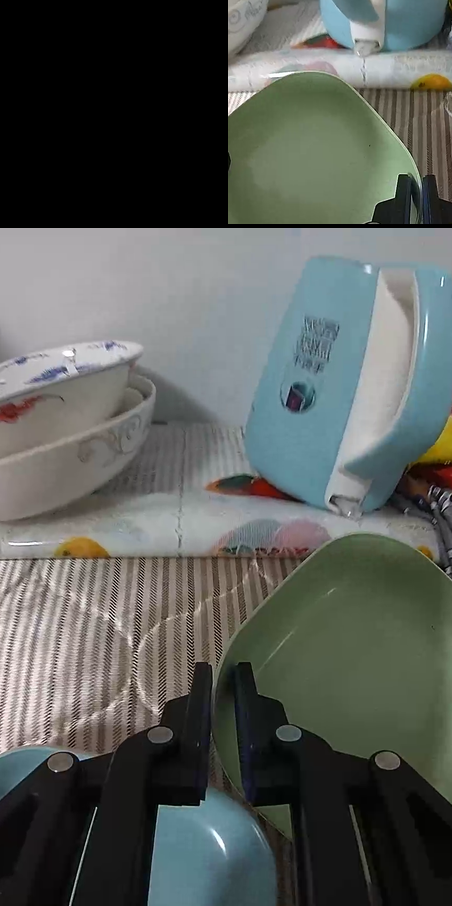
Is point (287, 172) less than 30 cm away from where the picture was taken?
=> yep
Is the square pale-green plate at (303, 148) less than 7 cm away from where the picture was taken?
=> nope
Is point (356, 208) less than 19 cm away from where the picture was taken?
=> yep
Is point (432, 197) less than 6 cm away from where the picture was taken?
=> nope
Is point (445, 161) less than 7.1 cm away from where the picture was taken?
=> nope
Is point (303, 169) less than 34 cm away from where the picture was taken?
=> yep
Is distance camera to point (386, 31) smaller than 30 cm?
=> yep
